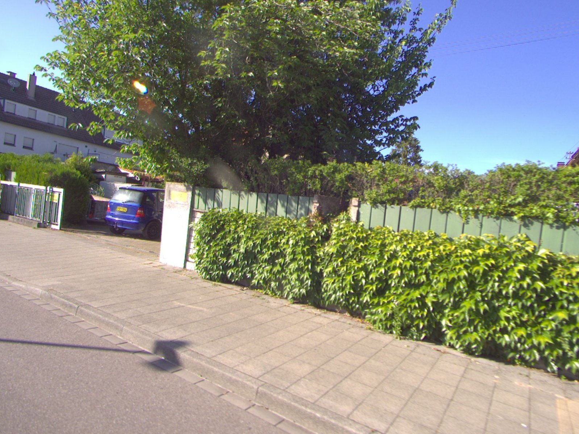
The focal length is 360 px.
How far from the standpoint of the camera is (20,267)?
22.4 ft

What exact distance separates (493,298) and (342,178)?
260 centimetres

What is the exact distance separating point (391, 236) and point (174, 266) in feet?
15.5

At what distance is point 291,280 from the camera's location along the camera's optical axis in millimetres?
5792

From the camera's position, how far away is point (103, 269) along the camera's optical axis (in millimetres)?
7006

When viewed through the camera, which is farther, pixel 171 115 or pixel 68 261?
pixel 68 261

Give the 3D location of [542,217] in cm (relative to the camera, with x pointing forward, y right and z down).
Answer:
(403, 297, 0)

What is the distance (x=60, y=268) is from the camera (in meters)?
6.93

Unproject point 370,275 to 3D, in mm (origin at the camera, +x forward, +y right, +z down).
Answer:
(4943, 1139, 790)

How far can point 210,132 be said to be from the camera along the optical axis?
24.6 feet

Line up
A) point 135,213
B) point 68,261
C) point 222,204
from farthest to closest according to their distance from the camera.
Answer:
point 135,213 → point 68,261 → point 222,204

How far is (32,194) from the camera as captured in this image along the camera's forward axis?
12233mm

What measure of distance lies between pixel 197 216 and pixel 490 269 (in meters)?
5.39

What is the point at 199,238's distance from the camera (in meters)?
6.86

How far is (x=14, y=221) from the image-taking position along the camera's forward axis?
12270 millimetres

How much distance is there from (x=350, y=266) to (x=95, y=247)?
7053 millimetres

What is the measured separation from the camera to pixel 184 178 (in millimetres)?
7132

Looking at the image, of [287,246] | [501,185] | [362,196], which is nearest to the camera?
[501,185]

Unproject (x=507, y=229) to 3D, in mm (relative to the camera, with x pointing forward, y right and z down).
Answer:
(4247, 2684, 143)

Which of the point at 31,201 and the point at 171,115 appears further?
the point at 31,201

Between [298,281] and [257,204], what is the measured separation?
1681 millimetres

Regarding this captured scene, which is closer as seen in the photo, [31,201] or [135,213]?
[135,213]

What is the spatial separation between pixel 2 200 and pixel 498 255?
15792 mm
